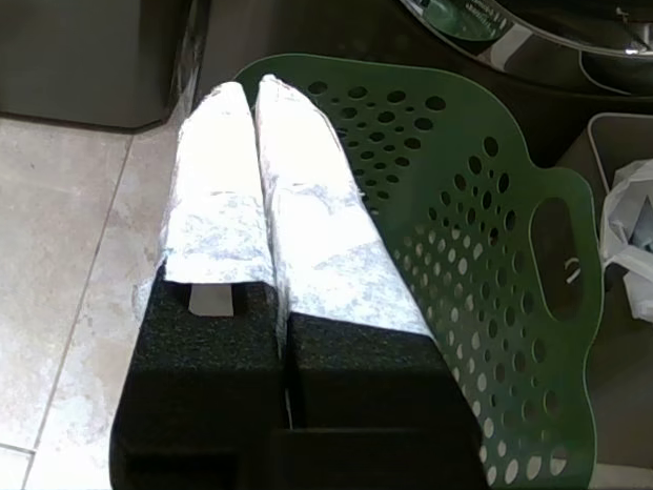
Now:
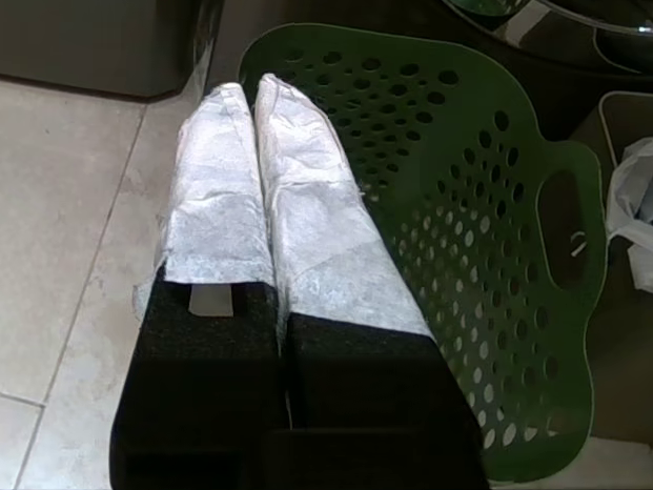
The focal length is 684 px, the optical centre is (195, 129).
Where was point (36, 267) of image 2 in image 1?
[23, 307]
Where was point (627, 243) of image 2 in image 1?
[622, 270]
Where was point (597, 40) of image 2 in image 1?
[583, 62]
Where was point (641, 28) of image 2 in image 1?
[628, 51]
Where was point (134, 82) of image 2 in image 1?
[118, 113]
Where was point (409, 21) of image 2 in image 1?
[394, 47]
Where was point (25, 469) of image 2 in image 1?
out of view
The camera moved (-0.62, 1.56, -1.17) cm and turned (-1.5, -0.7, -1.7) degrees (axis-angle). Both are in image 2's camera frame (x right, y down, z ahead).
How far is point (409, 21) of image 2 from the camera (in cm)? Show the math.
Match in image 1: (394, 47)
Lens distortion: small
Corrected for the turn = (394, 47) rotated by (1.5, 0.7, 1.7) degrees = (406, 35)
Shift in y = 35 - 21 = 14 px
Pixels from centre = 35 - 129 = -94 px
Depth = (focal length × move down - pixels from centre × move ahead) / shift = (684 × 1.56 - (-94) × (-1.17)) / 14 = (1067.04 - 109.98) / 14 = 957.06 / 14 = 68.4 cm
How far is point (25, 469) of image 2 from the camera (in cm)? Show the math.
Match in image 1: out of view, so can't triangulate
Depth by eye ≈ 68.0 cm
